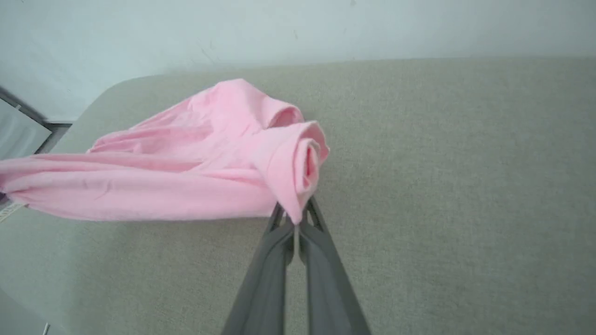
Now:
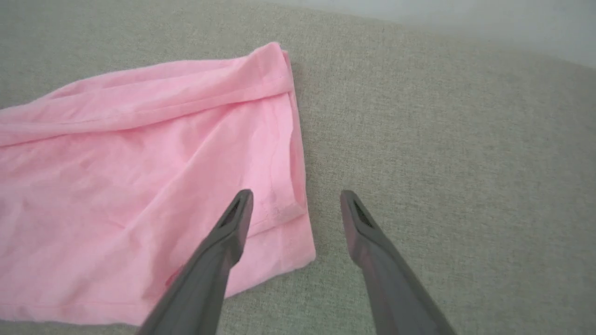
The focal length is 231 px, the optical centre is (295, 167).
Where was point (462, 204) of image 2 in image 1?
[460, 137]
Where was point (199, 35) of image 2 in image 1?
[294, 81]
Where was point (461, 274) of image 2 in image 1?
[462, 171]
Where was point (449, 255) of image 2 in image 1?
[453, 162]
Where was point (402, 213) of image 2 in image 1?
[419, 144]
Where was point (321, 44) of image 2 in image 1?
[362, 74]
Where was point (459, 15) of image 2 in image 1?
[464, 47]
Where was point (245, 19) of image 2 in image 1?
[317, 70]
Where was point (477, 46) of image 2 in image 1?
[470, 59]
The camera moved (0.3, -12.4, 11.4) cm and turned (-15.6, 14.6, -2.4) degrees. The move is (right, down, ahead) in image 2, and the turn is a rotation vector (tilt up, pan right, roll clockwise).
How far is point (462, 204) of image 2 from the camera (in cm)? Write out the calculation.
Same point in image 1: (460, 137)
Lens distortion: small
With the camera's turn undone = (460, 137) rotated by (15.6, -14.6, 2.4) degrees = (393, 83)
Parallax in y = 83 - 204 = -121 px
Pixels from centre = 83 - 167 = -84 px
Depth = (focal length * move down - pixels from centre * move ahead) / parallax = (231 * (-12.4) - (-84) * 11.4) / (-121) = (-2864.4 - (-957.6)) / (-121) = -1906.8 / (-121) = 15.8 cm
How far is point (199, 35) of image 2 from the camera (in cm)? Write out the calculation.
Same point in image 1: (294, 81)
Lens distortion: small
With the camera's turn undone = (294, 81) rotated by (15.6, -14.6, 2.4) degrees = (234, -8)
Parallax in y = -8 - 35 = -43 px
Pixels from centre = -8 - 167 = -175 px
Depth = (focal length * move down - pixels from centre * move ahead) / parallax = (231 * (-12.4) - (-175) * 11.4) / (-43) = (-2864.4 - (-1995)) / (-43) = -869.4 / (-43) = 20.2 cm
